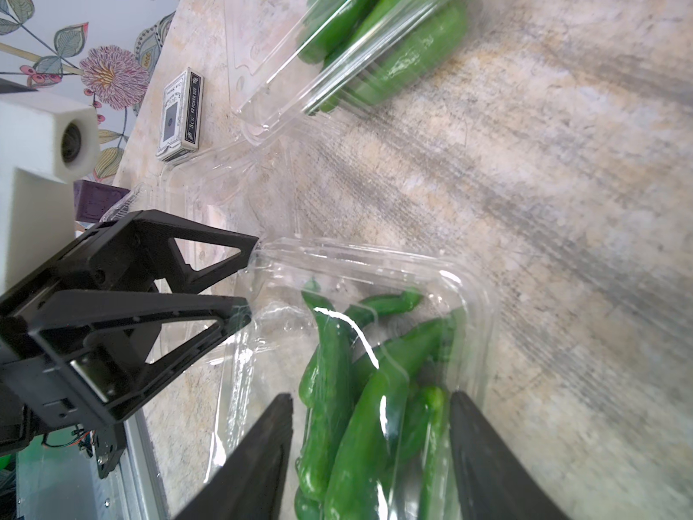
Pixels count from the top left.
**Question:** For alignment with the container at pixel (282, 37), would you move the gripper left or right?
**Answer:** Confirmed: left.

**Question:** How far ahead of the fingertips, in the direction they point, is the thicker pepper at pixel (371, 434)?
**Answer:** 1 centimetre.

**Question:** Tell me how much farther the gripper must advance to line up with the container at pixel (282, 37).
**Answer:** Looks like 26 centimetres.

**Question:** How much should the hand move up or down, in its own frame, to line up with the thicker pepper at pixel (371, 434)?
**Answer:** You'd move 3 centimetres down.

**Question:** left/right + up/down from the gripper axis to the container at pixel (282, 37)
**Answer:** You'd move 8 centimetres left and 13 centimetres up.

